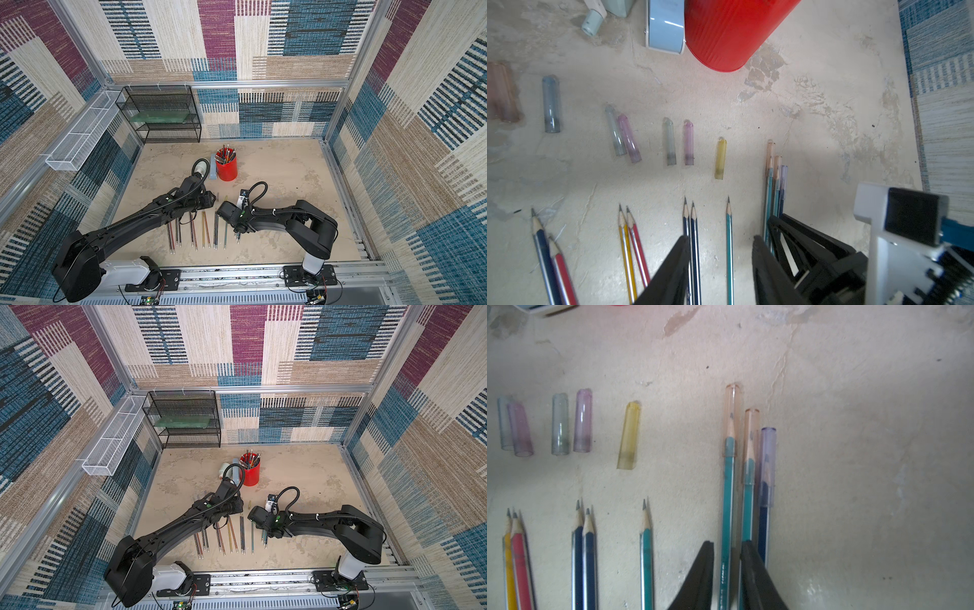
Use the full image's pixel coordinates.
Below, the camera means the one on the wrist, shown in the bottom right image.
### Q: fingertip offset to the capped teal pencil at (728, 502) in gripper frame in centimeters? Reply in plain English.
0 cm to the left, 1 cm up and 3 cm forward in the hand's frame.

